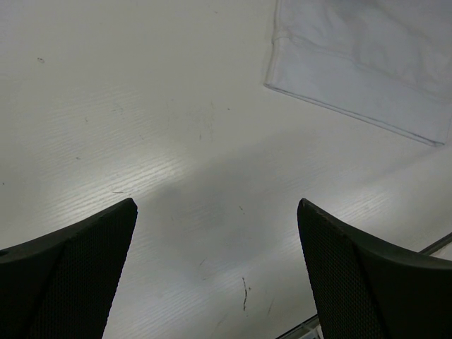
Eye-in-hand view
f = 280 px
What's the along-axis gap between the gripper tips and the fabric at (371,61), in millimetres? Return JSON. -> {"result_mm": 297}
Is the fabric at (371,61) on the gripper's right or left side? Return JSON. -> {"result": "right"}
